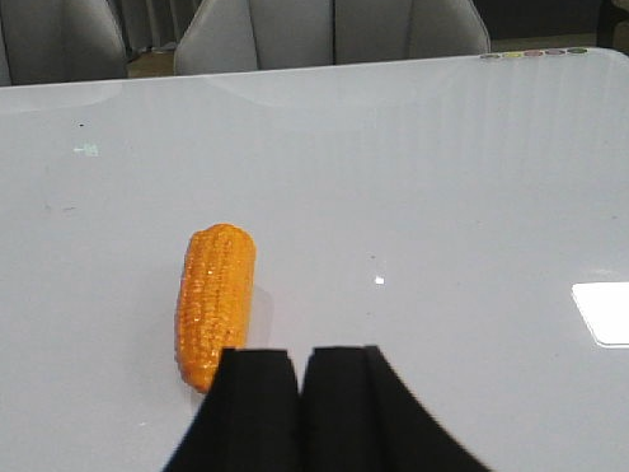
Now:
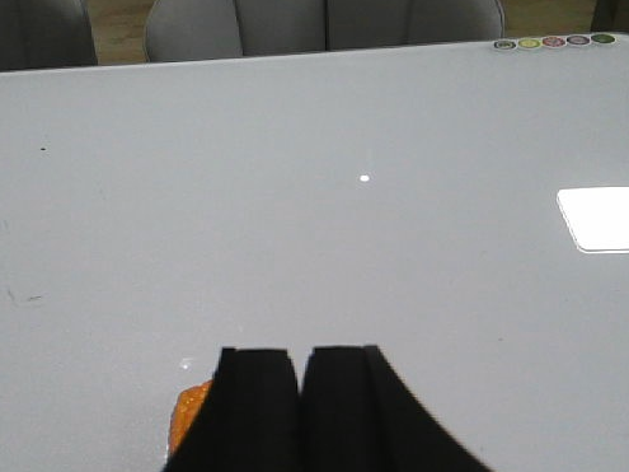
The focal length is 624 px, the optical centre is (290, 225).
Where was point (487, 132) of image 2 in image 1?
[473, 107]
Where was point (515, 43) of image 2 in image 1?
[499, 56]
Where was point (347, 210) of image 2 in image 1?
[347, 154]
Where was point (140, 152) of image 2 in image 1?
[166, 125]
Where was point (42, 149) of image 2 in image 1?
[80, 126]
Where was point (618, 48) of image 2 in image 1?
[593, 58]
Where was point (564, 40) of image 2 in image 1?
[543, 52]
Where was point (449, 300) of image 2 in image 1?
[434, 203]
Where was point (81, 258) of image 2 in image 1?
[111, 187]
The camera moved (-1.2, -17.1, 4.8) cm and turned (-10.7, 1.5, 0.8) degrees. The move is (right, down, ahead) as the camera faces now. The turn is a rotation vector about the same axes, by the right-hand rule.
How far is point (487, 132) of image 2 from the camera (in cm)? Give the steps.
In image 1: (473, 107)
Lens distortion: small
With the camera's turn undone = (473, 107) rotated by (10.7, -1.5, -0.8) degrees = (462, -21)
Shift in y = -21 - 132 = -153 px
Pixels from centre = -21 - 225 = -246 px
Depth = (focal length * move down - pixels from centre * move ahead) / shift = (624 * (-17.1) - (-246) * 4.8) / (-153) = (-10670.4 - (-1180.8)) / (-153) = -9489.6 / (-153) = 62.0 cm
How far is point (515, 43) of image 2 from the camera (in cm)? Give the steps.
In image 1: (499, 56)
Lens distortion: small
With the camera's turn undone = (499, 56) rotated by (10.7, -1.5, -0.8) degrees = (492, -78)
Shift in y = -78 - 43 = -121 px
Pixels from centre = -78 - 225 = -303 px
Depth = (focal length * move down - pixels from centre * move ahead) / shift = (624 * (-17.1) - (-303) * 4.8) / (-121) = (-10670.4 - (-1454.4)) / (-121) = -9216 / (-121) = 76.2 cm
